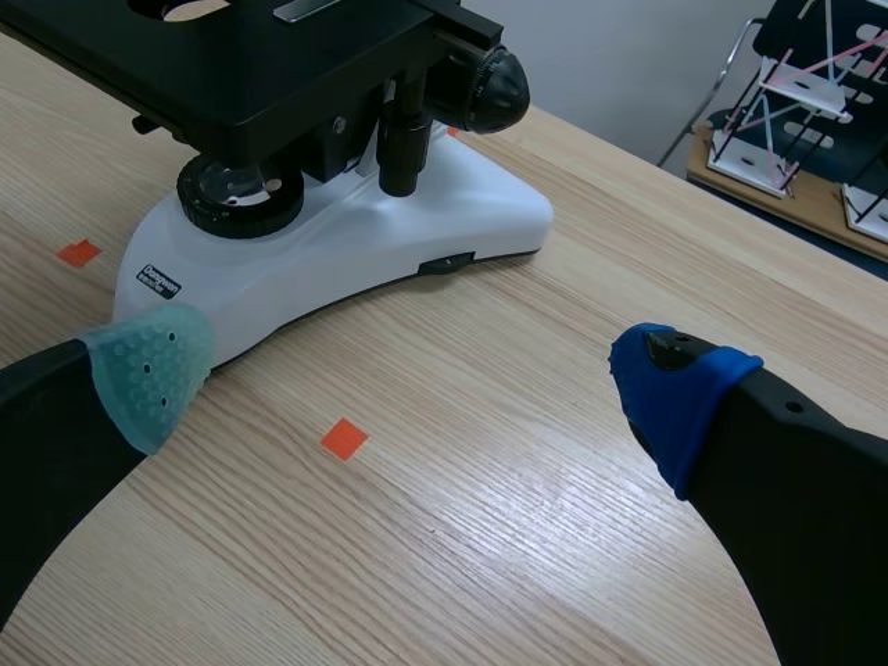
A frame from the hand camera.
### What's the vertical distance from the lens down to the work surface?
29.1 cm

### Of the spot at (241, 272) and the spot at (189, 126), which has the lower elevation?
the spot at (241, 272)

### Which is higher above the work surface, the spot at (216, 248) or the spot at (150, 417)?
the spot at (150, 417)

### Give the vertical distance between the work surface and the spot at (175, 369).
19.4 cm

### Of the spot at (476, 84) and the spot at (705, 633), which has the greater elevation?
the spot at (476, 84)

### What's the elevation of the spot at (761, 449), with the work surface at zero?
22.4 cm

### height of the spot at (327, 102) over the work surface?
17.4 cm

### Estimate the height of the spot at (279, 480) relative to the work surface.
0.0 cm

